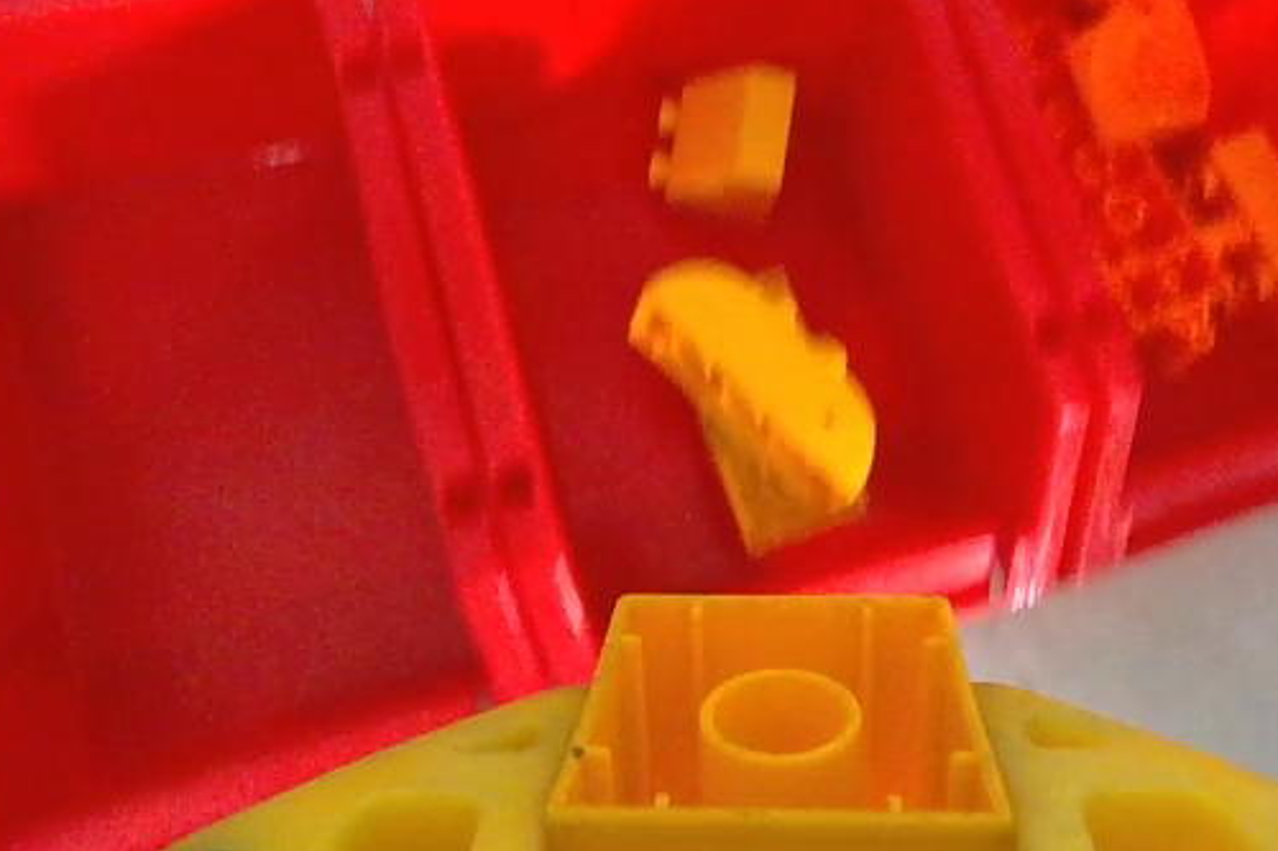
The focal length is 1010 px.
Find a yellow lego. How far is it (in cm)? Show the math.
Position in the image: (724, 134)
Edges: (710, 208), (731, 69)
Span in the image = √((731 - 710)² + (208 - 69)²) = 141 px
Actual span ≈ 3.7 cm
Distance = focal length · actual span / span in the image = 1010 · 3.7 / 141 = 26.5 cm
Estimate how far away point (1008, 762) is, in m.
0.074
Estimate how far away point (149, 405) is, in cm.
25.1
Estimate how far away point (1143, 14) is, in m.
0.277
